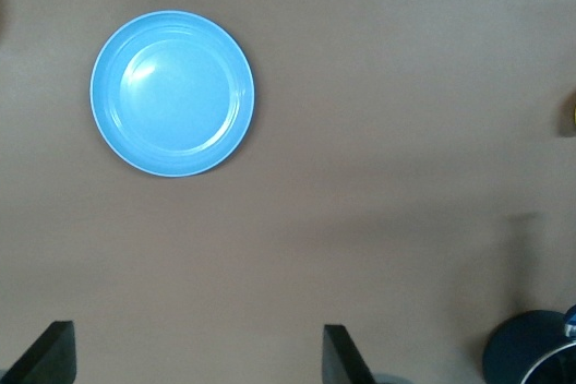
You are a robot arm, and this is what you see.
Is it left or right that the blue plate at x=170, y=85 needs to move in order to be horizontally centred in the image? right
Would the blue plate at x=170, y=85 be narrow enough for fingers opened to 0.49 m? Yes.
